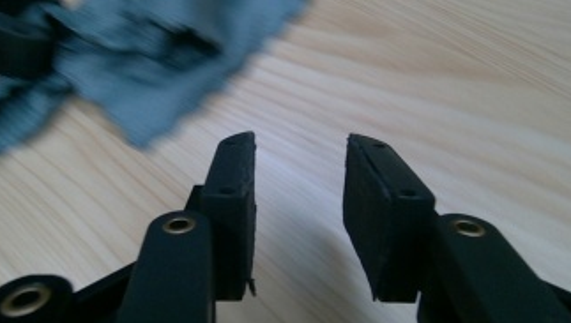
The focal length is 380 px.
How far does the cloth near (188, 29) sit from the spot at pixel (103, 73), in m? About 0.040 metres
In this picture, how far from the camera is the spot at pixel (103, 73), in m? About 0.156 metres
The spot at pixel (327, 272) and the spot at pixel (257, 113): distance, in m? About 0.065 metres
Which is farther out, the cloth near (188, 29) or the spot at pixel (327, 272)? The cloth near (188, 29)
